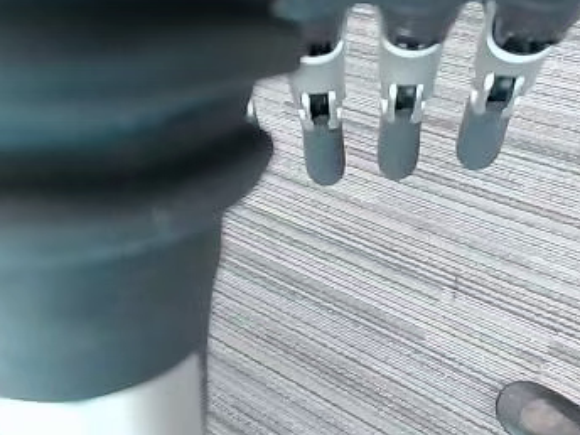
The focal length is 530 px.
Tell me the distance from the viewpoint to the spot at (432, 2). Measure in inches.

3.4 inches

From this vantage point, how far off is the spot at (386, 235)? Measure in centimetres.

65.8 centimetres

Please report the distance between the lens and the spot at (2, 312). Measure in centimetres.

5.9 centimetres

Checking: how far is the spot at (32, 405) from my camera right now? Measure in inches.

2.6 inches

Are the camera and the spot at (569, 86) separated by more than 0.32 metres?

yes

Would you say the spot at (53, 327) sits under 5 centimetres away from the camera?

no

